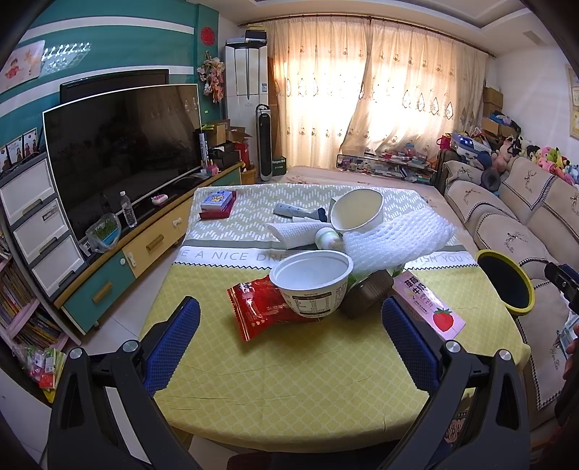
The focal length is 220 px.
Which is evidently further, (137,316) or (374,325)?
(137,316)

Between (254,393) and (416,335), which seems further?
(254,393)

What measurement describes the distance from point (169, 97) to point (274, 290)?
1867mm

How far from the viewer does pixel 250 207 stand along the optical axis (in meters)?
0.52

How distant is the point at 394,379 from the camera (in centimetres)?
18.7

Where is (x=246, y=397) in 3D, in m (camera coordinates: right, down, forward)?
(-0.042, 0.160, 0.179)

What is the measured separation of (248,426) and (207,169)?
77.11 inches

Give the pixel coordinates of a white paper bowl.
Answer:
(311, 282)

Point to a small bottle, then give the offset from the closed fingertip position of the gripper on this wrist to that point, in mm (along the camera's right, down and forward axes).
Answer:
(328, 239), offset (63, -34, 211)

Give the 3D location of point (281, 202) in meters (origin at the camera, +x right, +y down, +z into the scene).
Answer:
(-0.015, -0.087, 0.534)

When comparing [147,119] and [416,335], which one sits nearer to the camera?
[416,335]

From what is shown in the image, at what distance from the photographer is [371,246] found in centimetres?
24.9

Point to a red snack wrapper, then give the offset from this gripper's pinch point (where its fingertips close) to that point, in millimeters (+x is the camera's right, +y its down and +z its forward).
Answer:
(257, 311), offset (-33, 46, 105)

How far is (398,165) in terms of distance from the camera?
91.72 inches

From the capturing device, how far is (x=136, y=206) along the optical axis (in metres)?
1.32

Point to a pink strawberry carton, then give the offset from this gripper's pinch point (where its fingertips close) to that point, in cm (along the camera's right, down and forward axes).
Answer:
[431,307], offset (17.7, 5.1, 9.3)

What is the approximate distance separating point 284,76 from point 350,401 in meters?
3.12

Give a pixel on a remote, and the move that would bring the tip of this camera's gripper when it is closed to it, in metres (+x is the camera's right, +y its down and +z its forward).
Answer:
(290, 210), offset (0.005, -0.094, 0.339)

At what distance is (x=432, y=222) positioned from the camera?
241mm

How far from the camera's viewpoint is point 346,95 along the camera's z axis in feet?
7.54

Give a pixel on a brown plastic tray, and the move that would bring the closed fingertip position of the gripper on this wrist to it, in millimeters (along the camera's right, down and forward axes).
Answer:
(366,295), offset (86, 27, 98)

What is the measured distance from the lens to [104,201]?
1.05 meters

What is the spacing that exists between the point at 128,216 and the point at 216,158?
1086 millimetres
